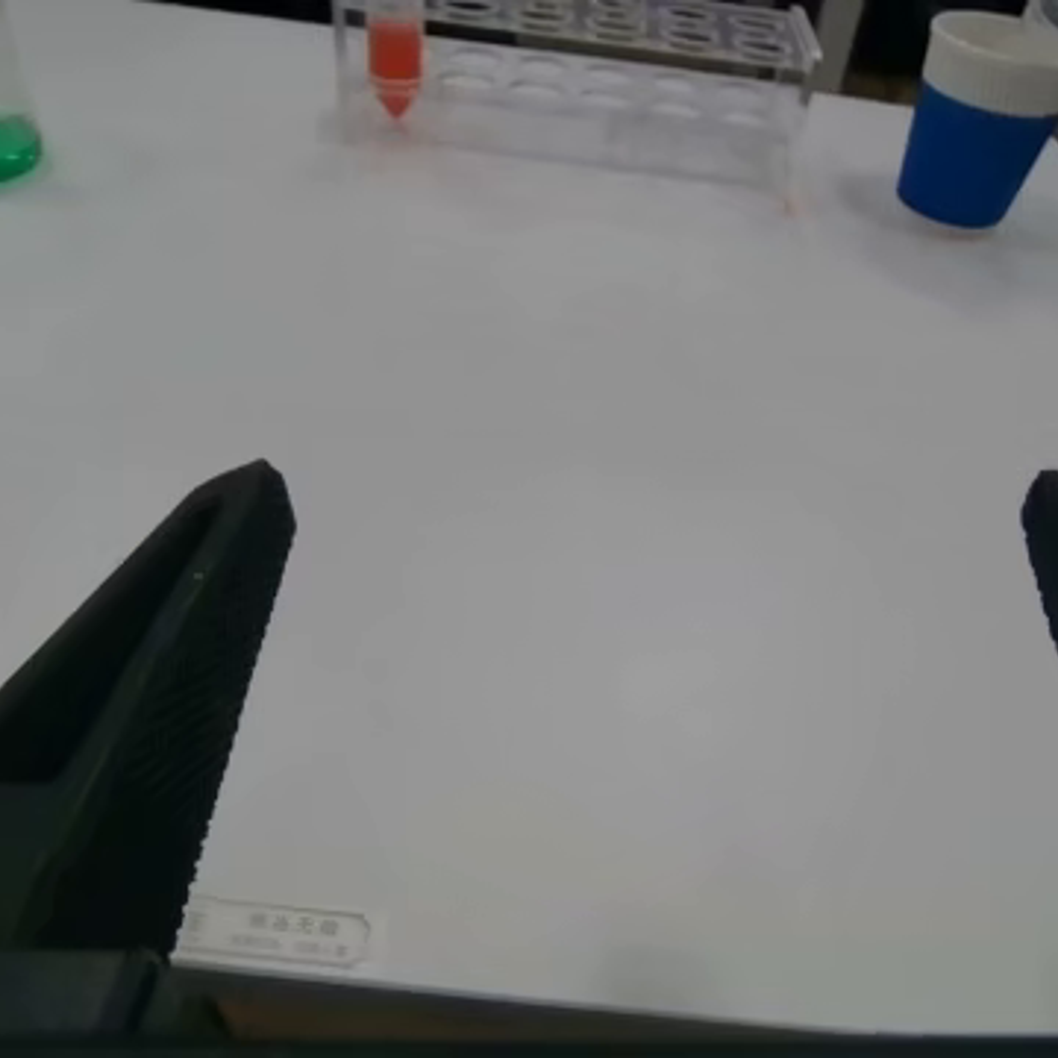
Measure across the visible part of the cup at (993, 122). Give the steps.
Actual size ≈ 6.4 cm
Edges: (917, 106), (1049, 135)
Apparent size = sqrt((1049 - 917)^2 + (135 - 106)^2) = 135 px
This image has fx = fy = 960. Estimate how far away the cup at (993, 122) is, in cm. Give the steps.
Distance = focal length * actual size / apparent size = 960 * 6.4 / 135 = 45.5 cm
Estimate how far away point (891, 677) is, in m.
0.288
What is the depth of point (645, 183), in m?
0.504
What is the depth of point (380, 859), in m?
0.230
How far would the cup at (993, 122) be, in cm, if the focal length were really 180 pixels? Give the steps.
Distance = focal length * actual size / apparent size = 180 * 6.4 / 135 = 8.5 cm
